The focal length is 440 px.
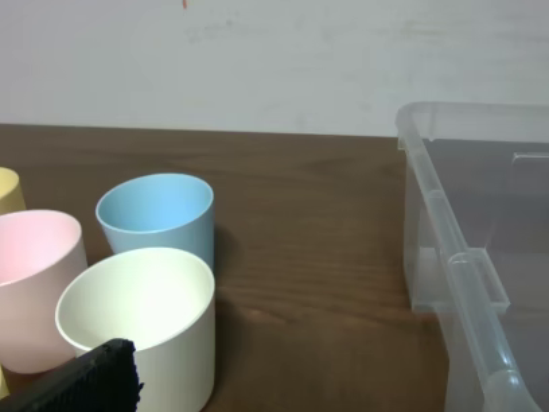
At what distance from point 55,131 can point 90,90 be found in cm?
8.3

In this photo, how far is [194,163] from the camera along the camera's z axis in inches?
21.52

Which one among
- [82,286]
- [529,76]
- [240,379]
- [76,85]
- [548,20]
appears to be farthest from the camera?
[76,85]

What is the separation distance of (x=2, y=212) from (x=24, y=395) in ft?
0.98

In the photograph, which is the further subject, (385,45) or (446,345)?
(385,45)

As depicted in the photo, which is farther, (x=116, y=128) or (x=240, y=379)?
(x=116, y=128)

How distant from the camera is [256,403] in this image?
0.883 feet

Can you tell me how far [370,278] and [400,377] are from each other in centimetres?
9.7

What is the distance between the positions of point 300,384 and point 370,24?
16.21 inches

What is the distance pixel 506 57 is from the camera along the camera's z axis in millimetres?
497

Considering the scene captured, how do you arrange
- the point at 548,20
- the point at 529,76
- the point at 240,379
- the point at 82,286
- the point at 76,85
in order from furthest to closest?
the point at 76,85 > the point at 529,76 > the point at 548,20 > the point at 240,379 > the point at 82,286

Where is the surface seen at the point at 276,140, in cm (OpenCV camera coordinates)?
(0.5, -8.8, 59.7)

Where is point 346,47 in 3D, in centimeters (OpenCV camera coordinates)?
(8.9, -19.3, 52.6)

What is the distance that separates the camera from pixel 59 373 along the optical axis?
0.266 feet

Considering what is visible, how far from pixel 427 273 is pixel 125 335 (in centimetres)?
19.9

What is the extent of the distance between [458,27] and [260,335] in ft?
1.37

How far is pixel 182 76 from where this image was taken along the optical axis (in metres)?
0.58

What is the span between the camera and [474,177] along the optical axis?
1.067ft

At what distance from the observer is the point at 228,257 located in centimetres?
39.1

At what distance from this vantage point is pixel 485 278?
161mm

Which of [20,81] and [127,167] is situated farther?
[20,81]

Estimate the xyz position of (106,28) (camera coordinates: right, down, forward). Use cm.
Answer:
(-20.3, -21.8, 56.8)

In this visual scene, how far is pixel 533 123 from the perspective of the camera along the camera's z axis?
29.8 cm
